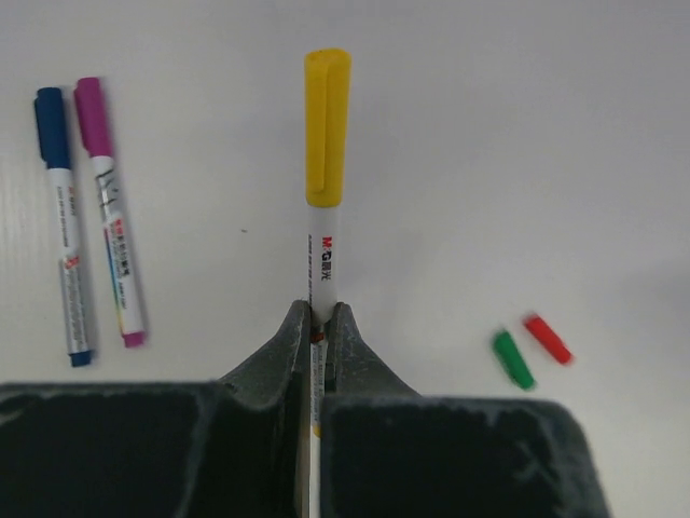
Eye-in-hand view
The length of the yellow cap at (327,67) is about 1.6 in.
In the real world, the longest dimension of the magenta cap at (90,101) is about 1.6 in.
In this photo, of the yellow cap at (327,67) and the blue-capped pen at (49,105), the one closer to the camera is the yellow cap.
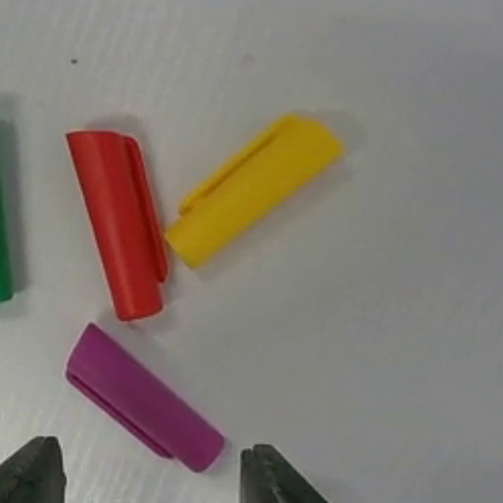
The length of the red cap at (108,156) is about 1.6 in.
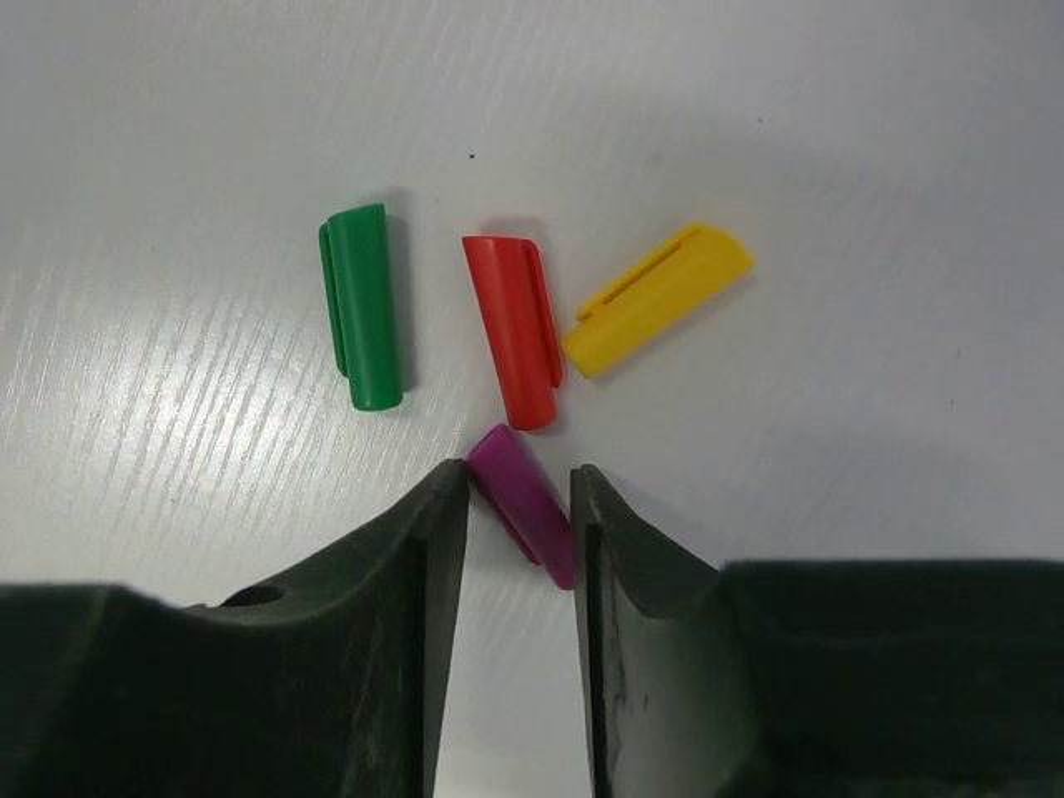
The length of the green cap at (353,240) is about 1.6 in.
